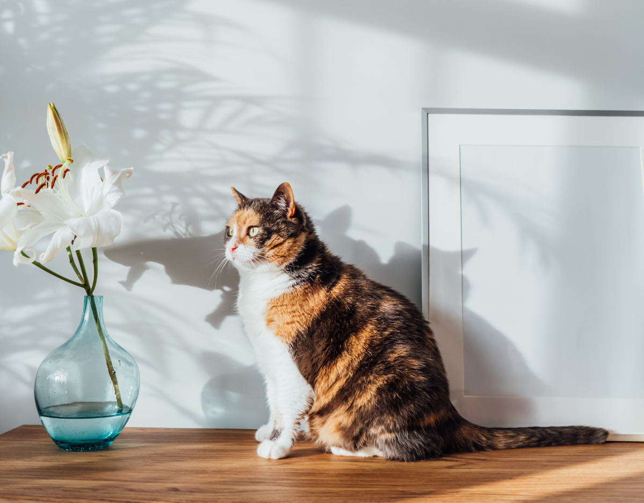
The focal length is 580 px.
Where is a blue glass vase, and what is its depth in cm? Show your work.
Position in the image: (86, 385)
Endpoints: (77, 450), (100, 297)
Size in the image = sqrt((100 - 77)^2 + (450 - 297)^2) = 155 px
Actual size: about 20.1 cm
Depth = focal length * actual size / size in the image = 580 * 20.1 / 155 = 75.2 cm
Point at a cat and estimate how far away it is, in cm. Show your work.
Position in the image: (348, 350)
Endpoints: (224, 239), (471, 451)
Size in the image = sqrt((471 - 224)^2 + (451 - 239)^2) = 326 px
Actual size: about 41.9 cm
Depth = focal length * actual size / size in the image = 580 * 41.9 / 326 = 74.5 cm
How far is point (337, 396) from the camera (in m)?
0.728
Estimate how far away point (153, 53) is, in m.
0.918
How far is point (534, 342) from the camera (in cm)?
85.1
